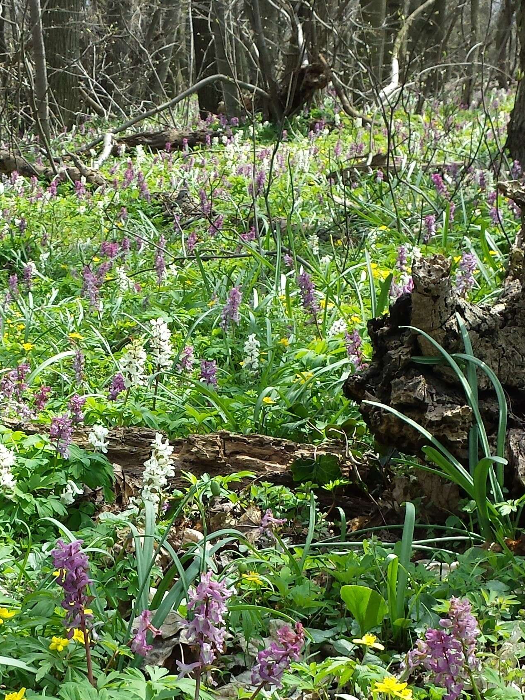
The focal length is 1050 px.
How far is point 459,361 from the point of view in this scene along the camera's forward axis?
3810 millimetres

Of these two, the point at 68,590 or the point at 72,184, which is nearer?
the point at 68,590

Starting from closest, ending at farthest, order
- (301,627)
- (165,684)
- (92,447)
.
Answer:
(165,684) < (301,627) < (92,447)

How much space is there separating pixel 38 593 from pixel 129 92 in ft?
47.2

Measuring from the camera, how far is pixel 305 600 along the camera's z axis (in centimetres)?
300

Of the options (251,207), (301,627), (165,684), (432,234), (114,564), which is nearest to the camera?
(165,684)

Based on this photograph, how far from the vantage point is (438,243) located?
6.05m

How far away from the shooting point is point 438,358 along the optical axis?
12.8ft

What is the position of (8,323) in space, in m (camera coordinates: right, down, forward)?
(-1.43, -0.15, 5.88)

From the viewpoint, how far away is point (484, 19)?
24604mm

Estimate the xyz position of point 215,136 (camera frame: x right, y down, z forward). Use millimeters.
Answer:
(-551, -2312, 12137)

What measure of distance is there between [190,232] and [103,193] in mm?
2109

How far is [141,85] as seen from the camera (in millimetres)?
15563

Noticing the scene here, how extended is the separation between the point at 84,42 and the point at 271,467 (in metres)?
14.7

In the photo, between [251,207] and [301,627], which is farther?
[251,207]

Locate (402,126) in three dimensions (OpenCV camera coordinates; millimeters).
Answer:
(1304, -2097, 10799)

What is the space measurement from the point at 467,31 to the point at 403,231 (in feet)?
41.1

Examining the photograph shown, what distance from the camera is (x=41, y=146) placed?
11064mm

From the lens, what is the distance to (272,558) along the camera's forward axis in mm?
3242

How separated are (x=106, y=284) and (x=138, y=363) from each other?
2112mm

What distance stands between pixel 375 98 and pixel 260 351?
14.0 feet

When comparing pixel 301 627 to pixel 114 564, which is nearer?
pixel 301 627

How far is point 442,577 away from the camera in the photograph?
316 centimetres
